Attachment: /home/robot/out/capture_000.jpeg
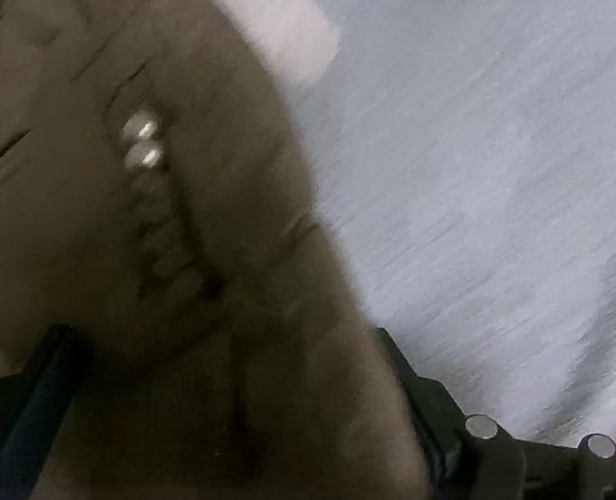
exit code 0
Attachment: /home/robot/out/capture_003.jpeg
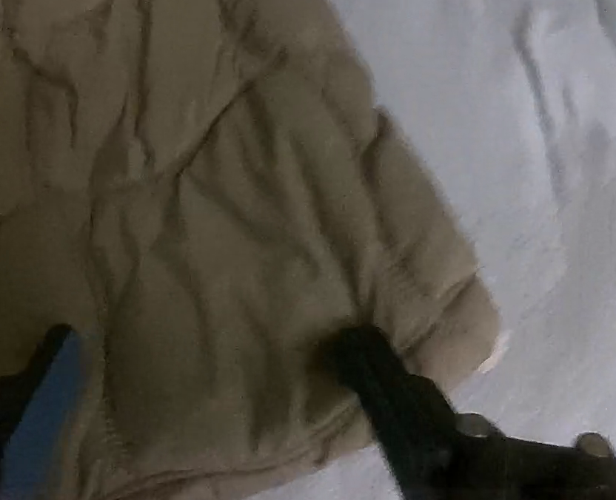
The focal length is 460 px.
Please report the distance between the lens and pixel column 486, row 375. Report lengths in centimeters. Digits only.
17.4
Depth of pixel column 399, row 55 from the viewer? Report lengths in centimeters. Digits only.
24.3
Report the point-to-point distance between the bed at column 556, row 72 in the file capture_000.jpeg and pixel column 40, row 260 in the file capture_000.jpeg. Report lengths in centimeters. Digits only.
16.3
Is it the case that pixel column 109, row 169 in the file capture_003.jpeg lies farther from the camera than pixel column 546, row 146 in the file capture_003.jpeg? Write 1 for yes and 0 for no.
0
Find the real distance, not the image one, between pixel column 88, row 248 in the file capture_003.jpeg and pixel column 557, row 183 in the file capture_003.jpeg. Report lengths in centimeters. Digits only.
21.3
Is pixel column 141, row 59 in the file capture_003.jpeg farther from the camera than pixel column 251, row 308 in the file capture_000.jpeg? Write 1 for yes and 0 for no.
1
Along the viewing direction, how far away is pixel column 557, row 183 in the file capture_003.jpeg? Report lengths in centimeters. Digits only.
20.6
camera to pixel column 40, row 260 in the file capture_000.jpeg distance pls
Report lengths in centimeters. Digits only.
12.4
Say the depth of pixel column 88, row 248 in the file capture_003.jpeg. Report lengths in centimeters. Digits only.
12.5
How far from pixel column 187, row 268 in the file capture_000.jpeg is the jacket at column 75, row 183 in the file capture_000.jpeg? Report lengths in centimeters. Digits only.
5.2
